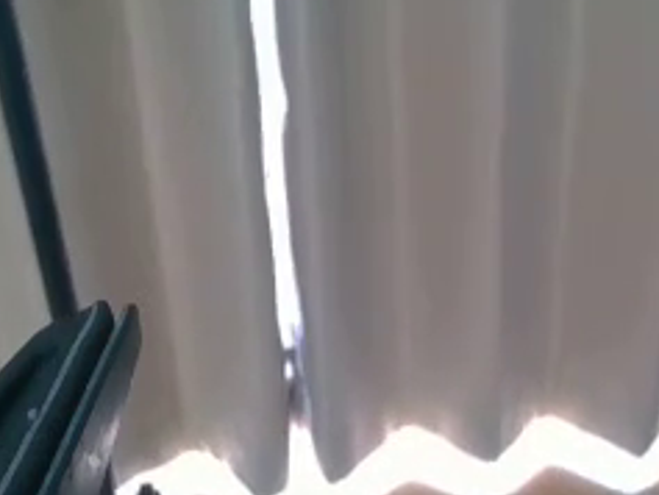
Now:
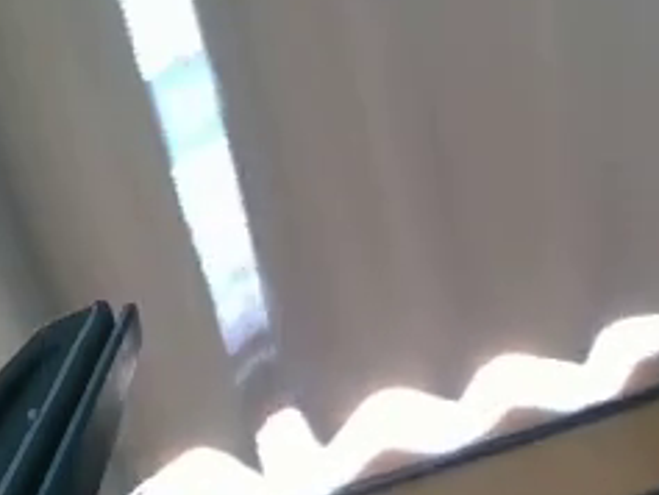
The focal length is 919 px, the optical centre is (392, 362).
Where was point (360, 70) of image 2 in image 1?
[464, 95]
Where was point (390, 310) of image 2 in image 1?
[444, 352]
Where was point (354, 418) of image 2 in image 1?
[374, 456]
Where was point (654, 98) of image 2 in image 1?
out of view
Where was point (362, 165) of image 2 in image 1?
[446, 195]
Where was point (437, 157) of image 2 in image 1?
[529, 202]
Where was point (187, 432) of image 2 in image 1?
[199, 430]
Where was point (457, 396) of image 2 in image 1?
[491, 457]
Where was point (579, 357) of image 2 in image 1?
[637, 441]
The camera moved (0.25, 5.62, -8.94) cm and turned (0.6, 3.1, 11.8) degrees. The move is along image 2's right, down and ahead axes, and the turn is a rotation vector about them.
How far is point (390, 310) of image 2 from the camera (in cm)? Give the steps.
Match in image 1: (444, 352)
Lens distortion: small
Without the rotation = (444, 352) rotated by (-0.6, -3.1, -11.8) degrees = (392, 356)
Parallax in y = 356 - 310 = 46 px
Pixels from centre = 356 - 362 = -6 px
Depth = (focal length * move down - pixels from centre * move ahead) / parallax = (919 * 5.62 - (-6) * (-8.94)) / 46 = (5164.78 - 53.64) / 46 = 5111.14 / 46 = 111.1 cm
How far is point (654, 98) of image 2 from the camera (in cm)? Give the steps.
Match in image 1: out of view, so can't triangulate
Depth ~ 107.6 cm
